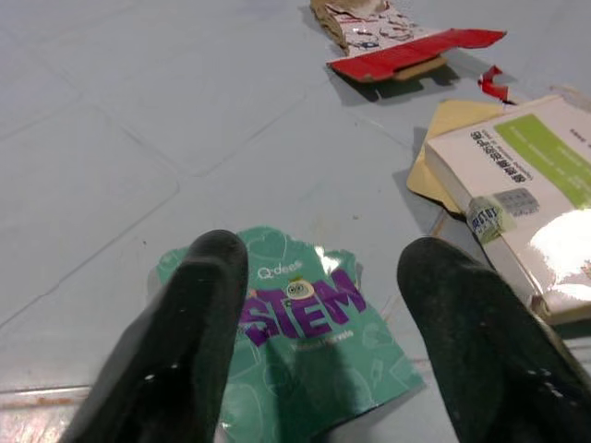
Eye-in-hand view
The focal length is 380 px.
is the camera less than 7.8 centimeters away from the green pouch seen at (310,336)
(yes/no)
No.

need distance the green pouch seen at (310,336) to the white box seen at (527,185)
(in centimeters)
Around 11.7 centimeters.

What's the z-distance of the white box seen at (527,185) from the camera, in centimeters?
Around 16.6 centimeters.

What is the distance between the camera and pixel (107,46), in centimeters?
Around 30.2 centimeters.

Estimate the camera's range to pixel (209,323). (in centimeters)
Around 6.8 centimeters.

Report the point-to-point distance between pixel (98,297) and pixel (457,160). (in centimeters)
Around 17.3 centimeters.

